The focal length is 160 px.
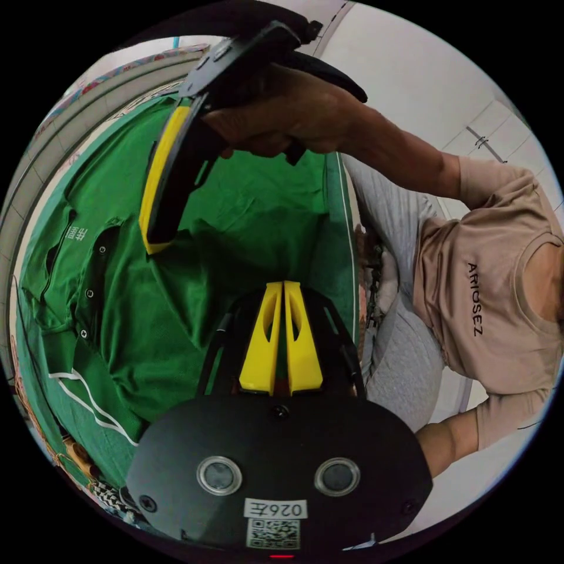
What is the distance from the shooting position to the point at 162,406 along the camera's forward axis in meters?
0.13

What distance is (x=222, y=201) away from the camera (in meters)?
0.24

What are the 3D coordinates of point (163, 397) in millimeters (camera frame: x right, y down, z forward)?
(-150, 134, 140)

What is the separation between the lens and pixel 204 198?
236 millimetres

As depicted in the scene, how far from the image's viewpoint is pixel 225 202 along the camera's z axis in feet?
0.80

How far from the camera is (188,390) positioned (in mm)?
153

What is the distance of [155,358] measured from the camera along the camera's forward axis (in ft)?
0.50

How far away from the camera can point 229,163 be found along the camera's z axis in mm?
267

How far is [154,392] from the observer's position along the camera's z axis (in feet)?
0.45

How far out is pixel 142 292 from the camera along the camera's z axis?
0.562 ft
